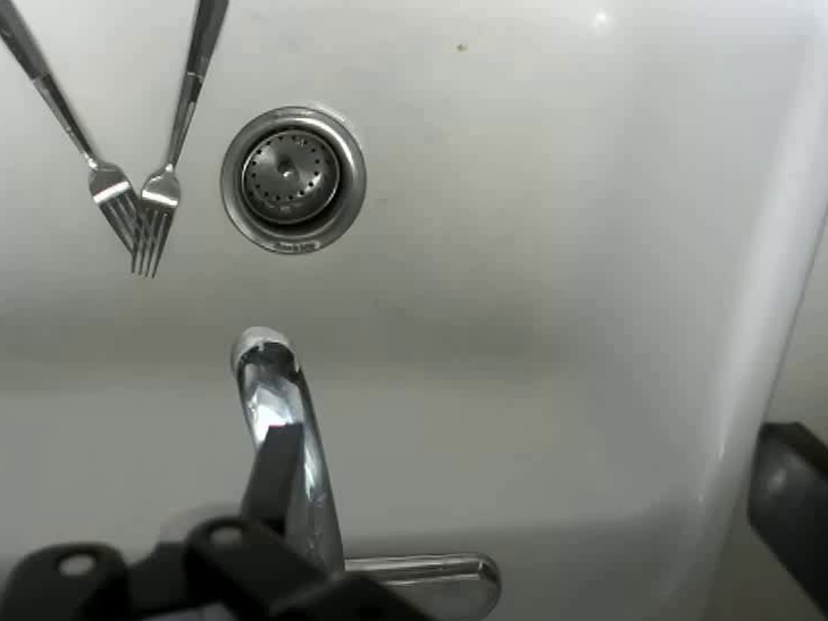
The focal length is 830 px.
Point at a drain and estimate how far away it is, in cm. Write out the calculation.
Position in the image: (295, 161)
Edges: (284, 108), (302, 252)
Size in the image = √((302 - 284)² + (252 - 108)²) = 145 px
Physical size ≈ 11.1 cm
Distance from the camera = focal length · physical size / size in the image = 830 · 11.1 / 145 = 63.5 cm
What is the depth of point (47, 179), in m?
0.59
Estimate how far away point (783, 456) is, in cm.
14.8
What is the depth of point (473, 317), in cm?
71.3
